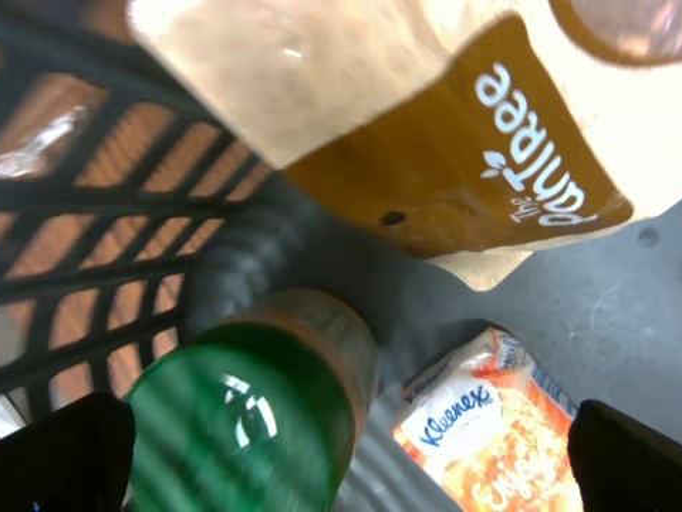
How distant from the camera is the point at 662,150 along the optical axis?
10.9 centimetres

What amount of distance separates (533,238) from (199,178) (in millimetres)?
104

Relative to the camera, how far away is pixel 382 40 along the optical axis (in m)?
0.088

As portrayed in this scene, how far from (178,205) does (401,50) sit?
9.3cm

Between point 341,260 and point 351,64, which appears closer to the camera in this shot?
point 351,64

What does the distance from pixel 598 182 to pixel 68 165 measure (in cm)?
12.2

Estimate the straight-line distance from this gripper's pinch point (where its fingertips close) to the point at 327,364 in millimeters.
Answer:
46

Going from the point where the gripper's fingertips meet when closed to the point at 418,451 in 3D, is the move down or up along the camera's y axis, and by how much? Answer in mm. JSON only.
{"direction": "down", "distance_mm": 38}

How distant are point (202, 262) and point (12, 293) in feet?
0.269

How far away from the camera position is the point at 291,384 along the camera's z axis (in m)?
0.125

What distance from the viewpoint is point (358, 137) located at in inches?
3.99

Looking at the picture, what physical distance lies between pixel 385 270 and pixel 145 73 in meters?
0.123

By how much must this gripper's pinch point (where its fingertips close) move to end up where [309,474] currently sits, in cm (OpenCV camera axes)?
(-0.9, 2.4, 2.7)

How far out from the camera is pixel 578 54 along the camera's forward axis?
3.71 inches

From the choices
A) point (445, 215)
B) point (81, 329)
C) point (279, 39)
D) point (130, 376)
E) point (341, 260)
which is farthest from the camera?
point (341, 260)

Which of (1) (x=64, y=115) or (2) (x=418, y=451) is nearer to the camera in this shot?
(1) (x=64, y=115)

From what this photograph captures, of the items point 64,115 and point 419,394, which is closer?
point 64,115

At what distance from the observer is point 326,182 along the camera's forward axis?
11.3 cm

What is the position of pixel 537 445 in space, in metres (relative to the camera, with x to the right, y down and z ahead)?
(0.069, 0.067, 0.160)

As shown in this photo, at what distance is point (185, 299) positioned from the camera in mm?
202

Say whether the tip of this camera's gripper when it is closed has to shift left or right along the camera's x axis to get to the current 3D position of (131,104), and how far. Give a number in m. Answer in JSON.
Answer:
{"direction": "left", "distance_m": 0.045}

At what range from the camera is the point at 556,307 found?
0.179m

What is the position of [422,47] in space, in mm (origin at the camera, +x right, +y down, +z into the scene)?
(16, -40, 89)

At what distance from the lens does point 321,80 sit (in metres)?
0.092

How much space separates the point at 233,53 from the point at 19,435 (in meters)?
0.075

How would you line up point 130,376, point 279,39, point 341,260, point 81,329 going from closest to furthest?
point 279,39 → point 81,329 → point 130,376 → point 341,260

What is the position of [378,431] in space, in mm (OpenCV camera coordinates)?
(17, 78, 205)
